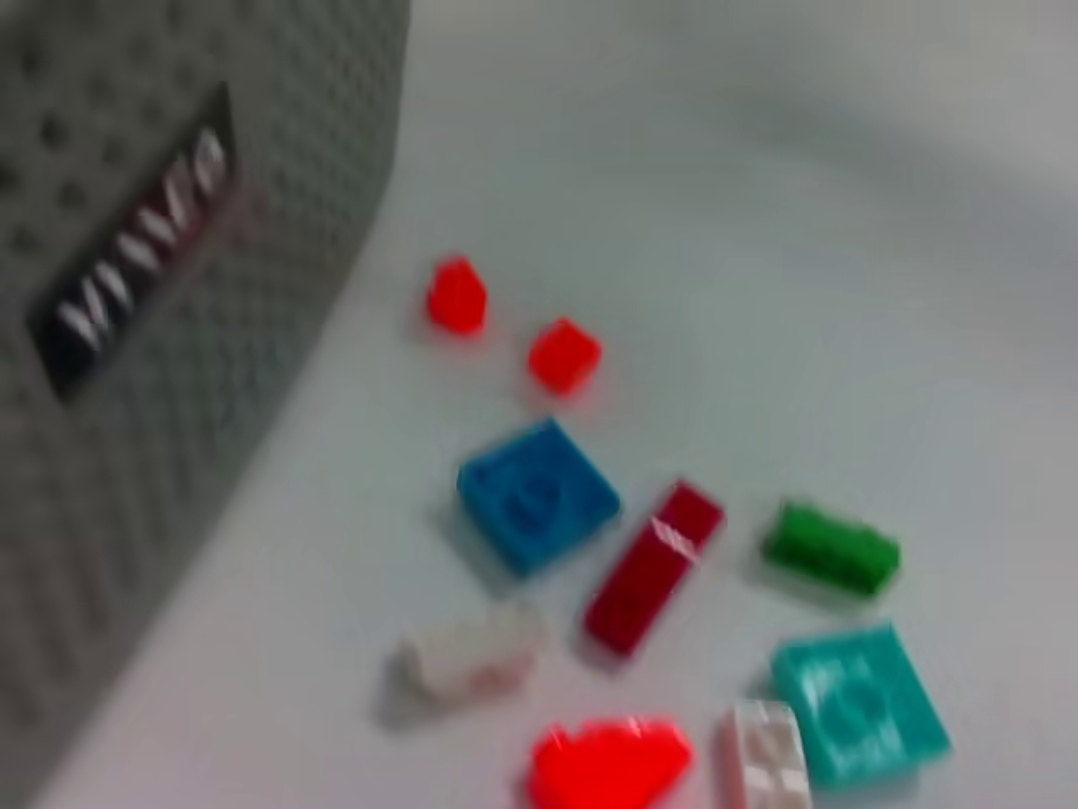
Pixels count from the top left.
Operator: Quick check: width of the green block at x=848, y=555?
Robot: Looks like 1.7 cm.
Operator: Tell me the distance from the viewpoint to the green block at x=848, y=555.
Robot: The camera is 26.5 cm from the green block at x=848, y=555.
Operator: Camera-wise, the small white block at x=480, y=658 or the blue block at x=533, y=492, which is closer?
Robot: I'd say the small white block.
Operator: Report the longest visible dimension of the green block at x=848, y=555.
Robot: Maybe 3.2 cm.
Operator: From this photo, how wide is the blue block at x=533, y=492?
Robot: Looks like 3.4 cm.
Operator: Need the small white block at x=480, y=658's length.
Robot: 3.1 cm end to end.
